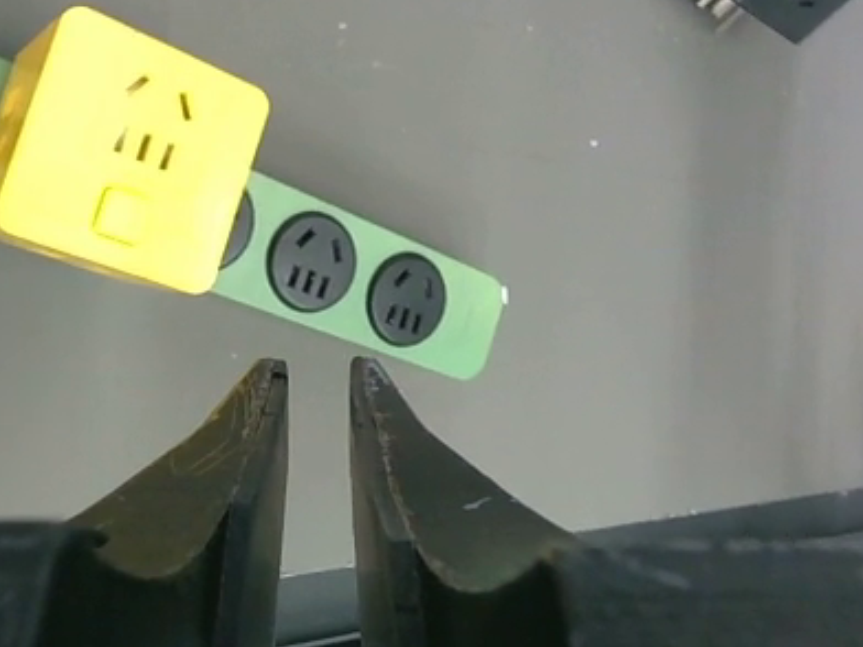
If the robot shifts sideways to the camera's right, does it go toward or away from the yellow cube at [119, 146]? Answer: away from
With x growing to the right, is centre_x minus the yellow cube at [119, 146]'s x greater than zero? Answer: yes
